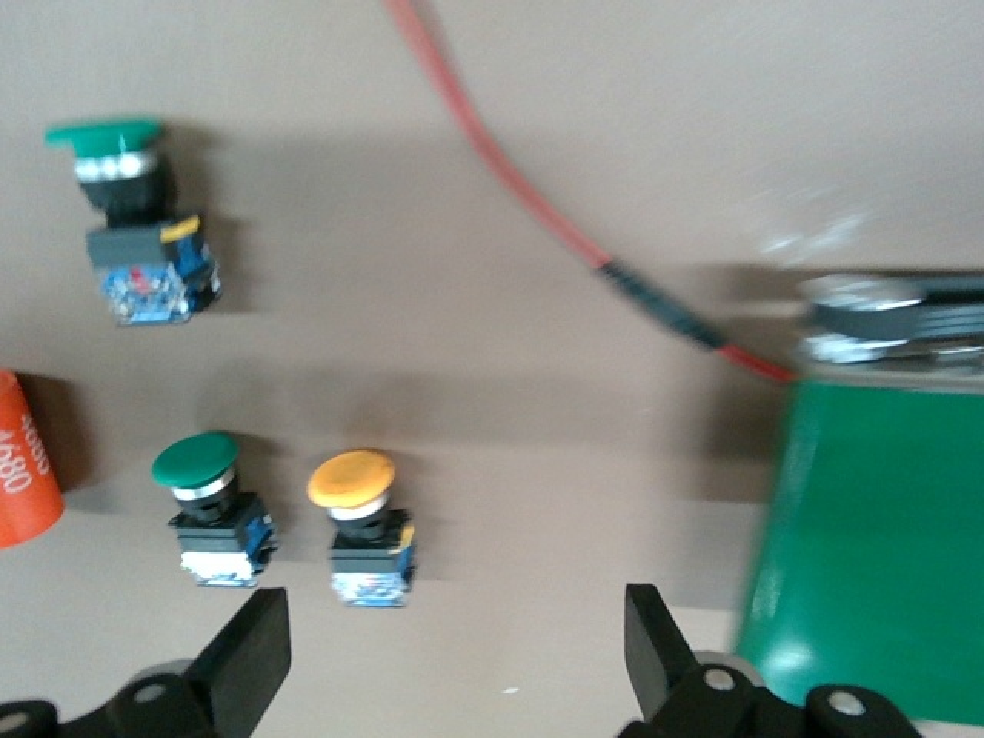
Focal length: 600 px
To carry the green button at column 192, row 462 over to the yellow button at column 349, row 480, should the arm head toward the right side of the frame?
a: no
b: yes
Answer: b
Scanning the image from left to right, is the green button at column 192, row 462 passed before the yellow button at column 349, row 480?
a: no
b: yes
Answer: b
